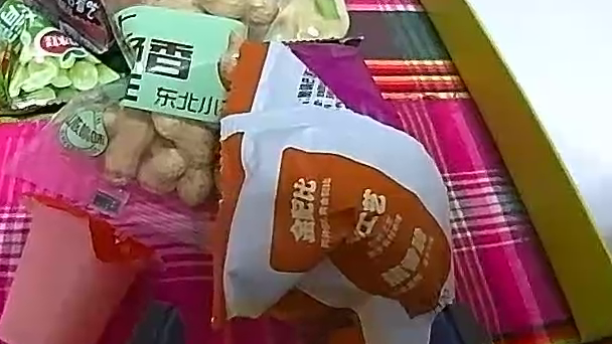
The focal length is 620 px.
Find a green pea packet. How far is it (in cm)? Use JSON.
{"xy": [6, 56], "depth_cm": 20.7}
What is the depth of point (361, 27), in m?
0.279
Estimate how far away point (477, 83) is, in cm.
24.5
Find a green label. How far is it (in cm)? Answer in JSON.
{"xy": [174, 47], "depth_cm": 17.9}
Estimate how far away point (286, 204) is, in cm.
13.3
